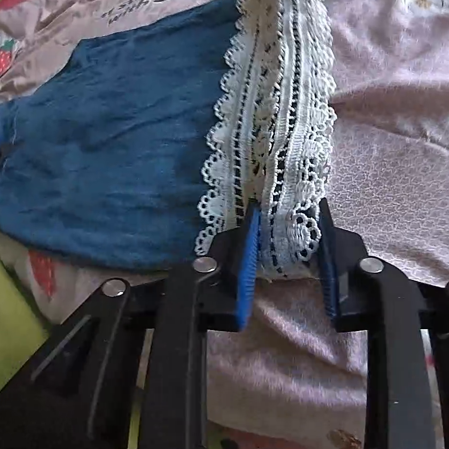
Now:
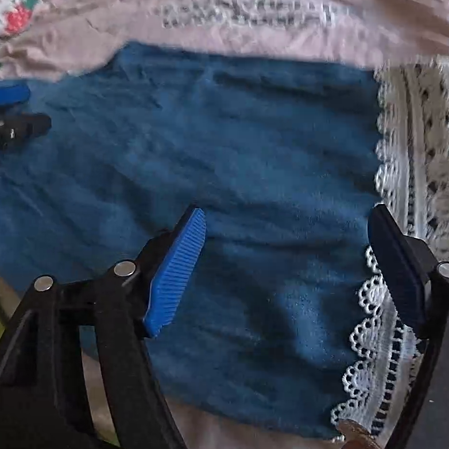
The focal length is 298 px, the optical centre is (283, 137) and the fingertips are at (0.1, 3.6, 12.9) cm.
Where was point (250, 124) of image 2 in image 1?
[153, 59]
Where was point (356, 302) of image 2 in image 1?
[205, 144]
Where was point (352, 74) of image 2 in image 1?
[220, 0]
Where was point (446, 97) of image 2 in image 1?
out of view
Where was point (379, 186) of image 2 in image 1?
[229, 62]
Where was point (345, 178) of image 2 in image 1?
[211, 65]
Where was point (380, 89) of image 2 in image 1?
[238, 0]
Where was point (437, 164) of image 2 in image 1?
[271, 31]
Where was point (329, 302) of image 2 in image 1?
[186, 149]
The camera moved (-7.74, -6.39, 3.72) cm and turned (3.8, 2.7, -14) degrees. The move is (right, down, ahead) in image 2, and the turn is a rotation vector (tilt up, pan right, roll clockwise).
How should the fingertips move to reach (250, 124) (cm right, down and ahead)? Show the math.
Match in image 1: (153, 59)
Lens distortion: too large to triangulate
Estimated depth ~ 17.5 cm
Right of the camera = (x - centre x) * depth / focal length = (250 - 283) * 17.5 / 298 = -1.9 cm
Down from the camera = (y - centre y) * depth / focal length = (124 - 137) * 17.5 / 298 = -0.8 cm
Offset = (right, down, depth) - fingertips = (-1.9, -0.8, 17.5) - (0.1, 3.6, 12.9) = (-2.0, -4.4, 4.6) cm
Between the fingers? no
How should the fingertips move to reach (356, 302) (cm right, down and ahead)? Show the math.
Match in image 1: (205, 144)
Lens distortion: large, but it mostly cancels out here
Without the rotation = (205, 144) rotated by (-3.8, -2.7, 14) degrees = (188, 143)
Disparity in x = 188 - 356 = -168 px
Pixels from centre = 188 - 283 = -95 px
Depth = (focal length * move right - pixels from centre * move ahead) / disparity = (298 * (-7.74) - (-95) * 3.72) / (-168) = (-2306.52 - (-353.4)) / (-168) = -1953.12 / (-168) = 11.6 cm
Right of the camera ~ 3.3 cm
Down from the camera ~ 7.4 cm
Offset = (right, down, depth) - fingertips = (3.3, 7.4, 11.6) - (0.1, 3.6, 12.9) = (3.2, 3.8, -1.3) cm
Between the fingers? no
